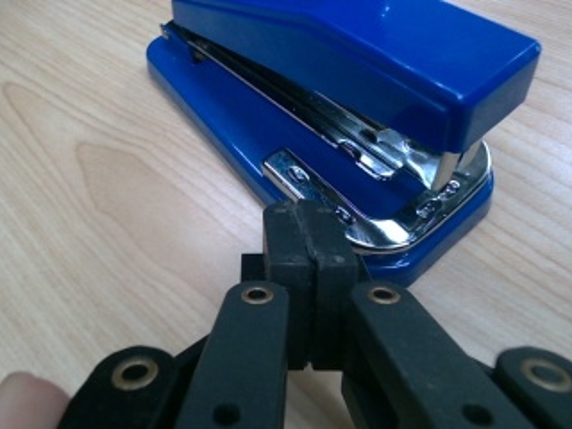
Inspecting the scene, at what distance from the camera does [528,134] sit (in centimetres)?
13.3

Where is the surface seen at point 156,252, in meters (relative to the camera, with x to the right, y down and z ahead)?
(-0.040, 0.012, 0.117)

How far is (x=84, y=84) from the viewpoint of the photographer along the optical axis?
6.31 inches

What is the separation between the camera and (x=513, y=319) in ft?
0.334

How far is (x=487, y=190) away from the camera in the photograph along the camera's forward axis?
0.364 feet

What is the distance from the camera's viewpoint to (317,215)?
0.279ft

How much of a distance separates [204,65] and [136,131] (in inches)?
1.41

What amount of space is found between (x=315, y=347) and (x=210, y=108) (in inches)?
3.57

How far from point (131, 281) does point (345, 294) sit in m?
0.069

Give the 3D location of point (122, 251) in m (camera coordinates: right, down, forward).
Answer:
(-0.051, 0.011, 0.118)

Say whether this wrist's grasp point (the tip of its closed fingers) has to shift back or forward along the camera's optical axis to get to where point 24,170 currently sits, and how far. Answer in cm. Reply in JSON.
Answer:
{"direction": "forward", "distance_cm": 2.5}

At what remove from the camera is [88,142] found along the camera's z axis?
143 millimetres

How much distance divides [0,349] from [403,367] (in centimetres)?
10.9

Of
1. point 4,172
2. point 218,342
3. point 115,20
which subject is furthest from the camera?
point 115,20

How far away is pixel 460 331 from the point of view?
0.331 feet

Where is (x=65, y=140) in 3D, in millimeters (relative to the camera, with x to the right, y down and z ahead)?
(-85, -28, 144)

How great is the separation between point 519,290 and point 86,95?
0.168 m

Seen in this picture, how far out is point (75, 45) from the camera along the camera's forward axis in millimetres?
175

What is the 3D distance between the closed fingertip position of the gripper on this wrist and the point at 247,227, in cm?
1.7

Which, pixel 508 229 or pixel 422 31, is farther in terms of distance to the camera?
pixel 508 229

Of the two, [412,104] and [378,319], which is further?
[412,104]

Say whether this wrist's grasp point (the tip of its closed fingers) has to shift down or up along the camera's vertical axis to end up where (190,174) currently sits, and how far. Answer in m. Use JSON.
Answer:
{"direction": "up", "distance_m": 0.020}

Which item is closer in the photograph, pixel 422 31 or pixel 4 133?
pixel 422 31

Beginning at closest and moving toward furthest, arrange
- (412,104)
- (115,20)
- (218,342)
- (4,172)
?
1. (218,342)
2. (412,104)
3. (4,172)
4. (115,20)

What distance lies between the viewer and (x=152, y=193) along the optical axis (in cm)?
12.8

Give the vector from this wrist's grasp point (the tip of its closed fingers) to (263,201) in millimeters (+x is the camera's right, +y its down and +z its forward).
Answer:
(-10, -11, 10)

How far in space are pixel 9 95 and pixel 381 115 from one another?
0.533 ft
